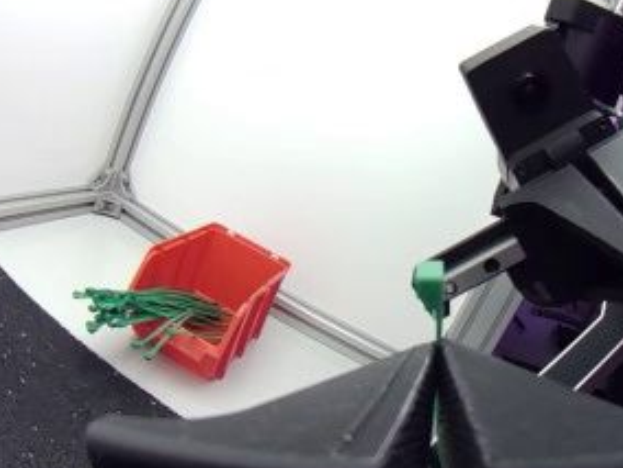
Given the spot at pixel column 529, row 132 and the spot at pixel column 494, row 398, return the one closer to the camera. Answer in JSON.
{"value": "spot at pixel column 494, row 398"}

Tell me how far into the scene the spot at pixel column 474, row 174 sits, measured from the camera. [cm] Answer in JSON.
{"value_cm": 74.9}

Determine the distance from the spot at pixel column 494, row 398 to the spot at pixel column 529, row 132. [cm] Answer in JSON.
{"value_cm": 16.0}

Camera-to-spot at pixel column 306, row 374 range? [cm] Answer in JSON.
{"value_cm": 72.0}

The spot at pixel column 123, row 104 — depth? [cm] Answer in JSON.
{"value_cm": 88.9}

